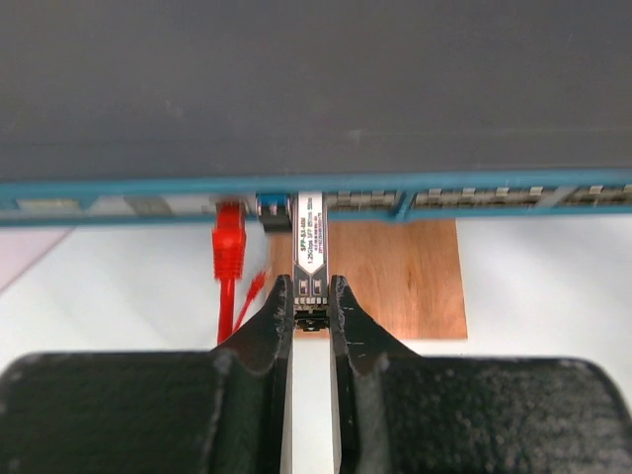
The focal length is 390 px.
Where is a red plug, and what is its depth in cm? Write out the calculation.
Position in the image: (229, 232)
Endpoints: (214, 273), (242, 273)
Apparent size = 242 - 214 = 28 px
Real size ≈ 1.1 cm
Distance from the camera = focal length · real size / apparent size = 390 · 1.1 / 28 = 15.3 cm
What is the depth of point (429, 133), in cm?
15.1
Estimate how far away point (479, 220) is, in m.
0.463
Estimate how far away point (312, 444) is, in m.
0.391
